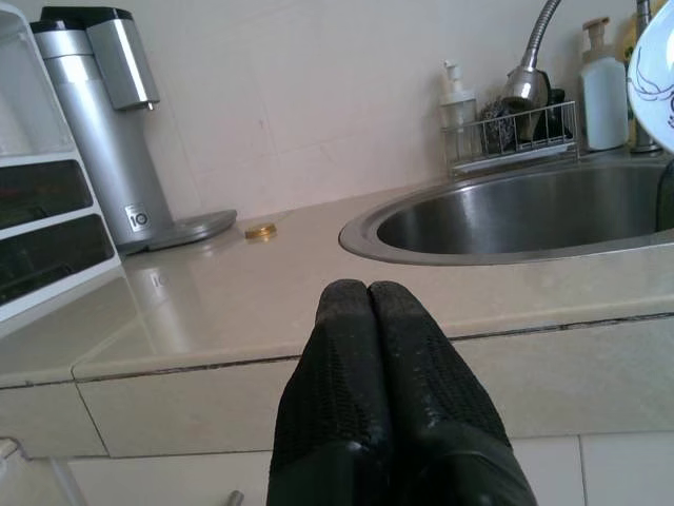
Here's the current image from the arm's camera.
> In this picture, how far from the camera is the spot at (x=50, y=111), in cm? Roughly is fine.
roughly 65 centimetres
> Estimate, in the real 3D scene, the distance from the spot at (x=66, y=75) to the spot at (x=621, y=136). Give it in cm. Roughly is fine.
roughly 87 centimetres
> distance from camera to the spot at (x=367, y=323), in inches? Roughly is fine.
roughly 3 inches
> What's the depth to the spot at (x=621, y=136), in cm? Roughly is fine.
roughly 65 centimetres
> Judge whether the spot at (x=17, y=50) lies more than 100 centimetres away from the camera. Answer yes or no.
no
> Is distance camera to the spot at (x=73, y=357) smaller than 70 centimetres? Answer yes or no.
yes
